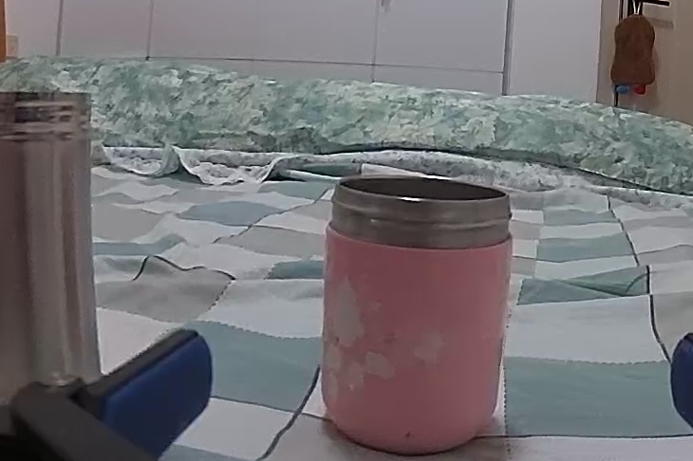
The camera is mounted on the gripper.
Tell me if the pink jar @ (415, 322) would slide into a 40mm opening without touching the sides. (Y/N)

N.

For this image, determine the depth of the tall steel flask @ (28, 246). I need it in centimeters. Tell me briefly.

Seen from the camera, the tall steel flask @ (28, 246) lies at a depth of 25.1cm.

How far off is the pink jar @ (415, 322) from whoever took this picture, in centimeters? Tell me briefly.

Relative to the camera, the pink jar @ (415, 322) sits at a depth of 27.9cm.

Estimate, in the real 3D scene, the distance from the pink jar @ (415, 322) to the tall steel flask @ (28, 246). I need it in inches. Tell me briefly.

The tall steel flask @ (28, 246) lies at a distance from the pink jar @ (415, 322) of about 6.4in.

